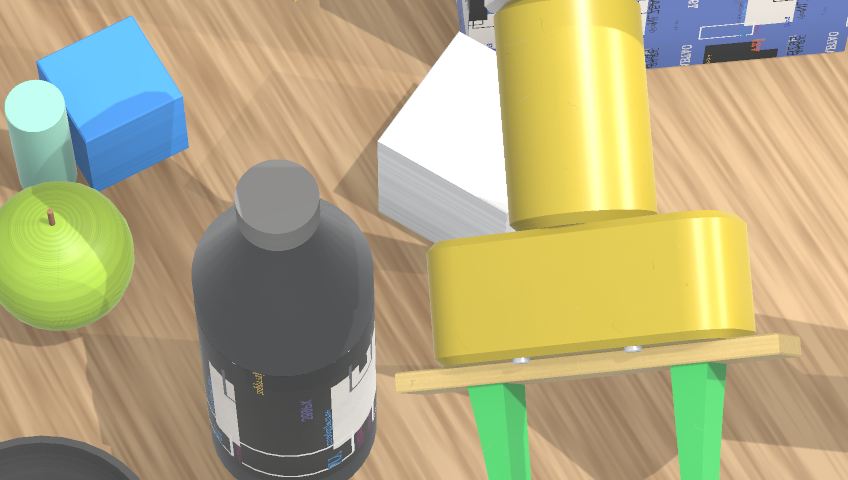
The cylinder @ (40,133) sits 134 cm from the camera.
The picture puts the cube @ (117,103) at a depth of 136 cm.
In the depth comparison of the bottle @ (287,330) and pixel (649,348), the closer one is pixel (649,348).
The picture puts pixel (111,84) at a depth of 137 cm.
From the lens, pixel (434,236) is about 138 cm away.
